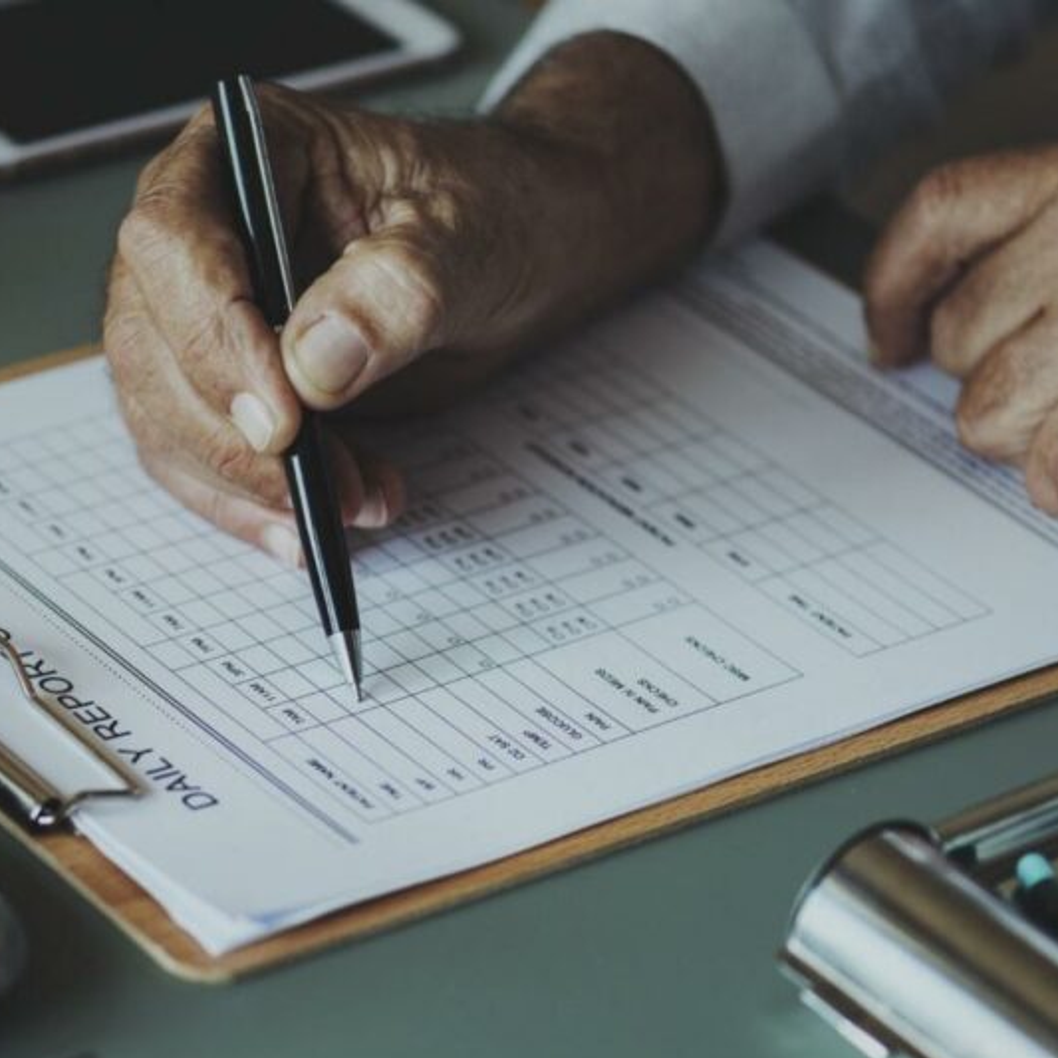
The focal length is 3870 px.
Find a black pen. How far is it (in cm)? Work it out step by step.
Pixel: (280, 308)
Opposite edges: (233, 76), (360, 697)
Size in pixels = sqrt((360 - 233)**2 + (697 - 76)**2) = 634 px
Real size ~ 14.7 cm
Depth = focal length * real size / size in pixels = 3870 * 14.7 / 634 = 89.7 cm
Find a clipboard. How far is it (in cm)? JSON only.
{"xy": [380, 910], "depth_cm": 78.6}
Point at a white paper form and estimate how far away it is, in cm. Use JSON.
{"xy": [497, 588], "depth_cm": 88.9}
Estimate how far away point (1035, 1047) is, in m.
0.73
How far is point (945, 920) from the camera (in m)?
0.75
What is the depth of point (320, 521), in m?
0.86
